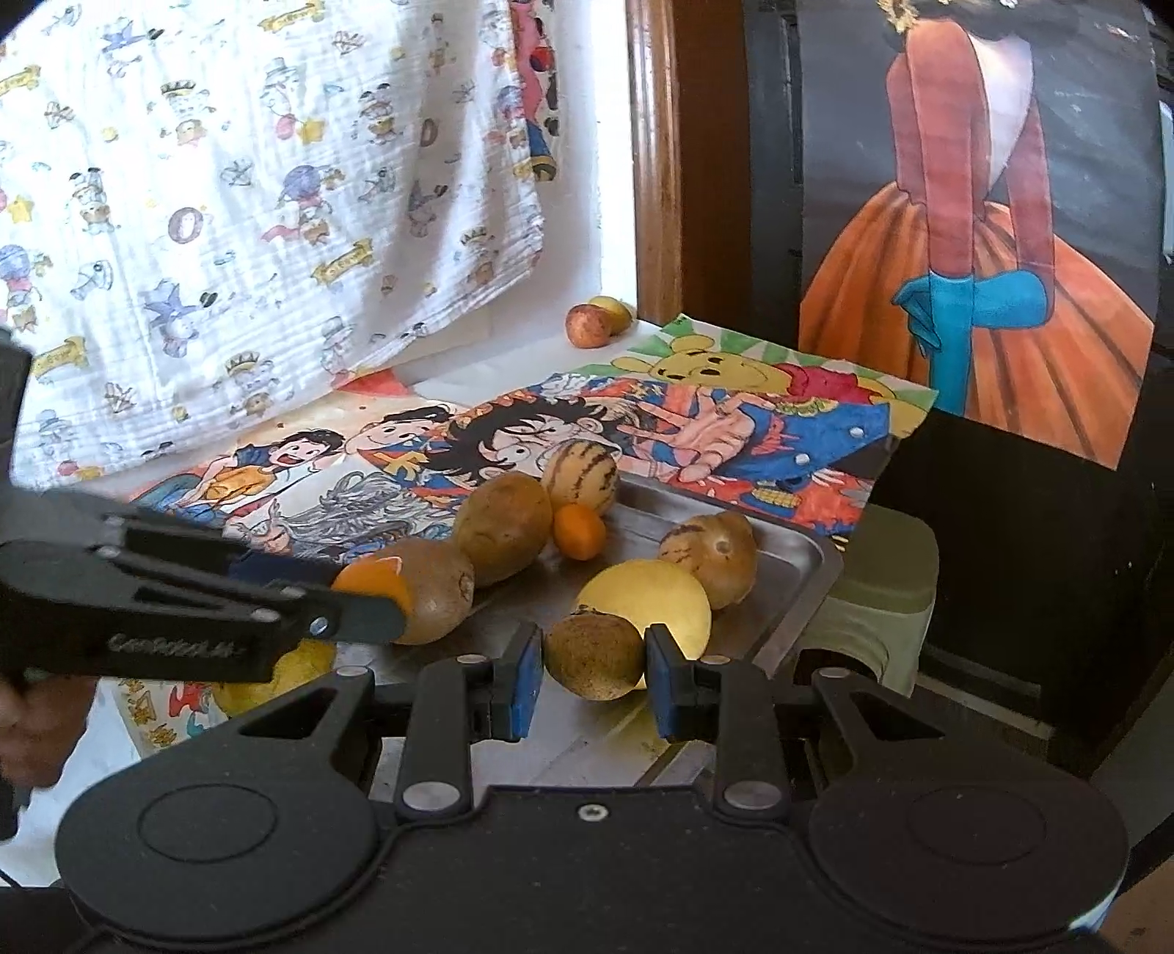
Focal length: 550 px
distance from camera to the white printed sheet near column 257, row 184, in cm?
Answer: 36.1 cm
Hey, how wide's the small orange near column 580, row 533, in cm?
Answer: 3.0 cm
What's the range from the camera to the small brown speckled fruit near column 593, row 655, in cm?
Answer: 13.2 cm
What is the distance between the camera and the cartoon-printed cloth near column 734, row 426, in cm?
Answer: 43.2 cm
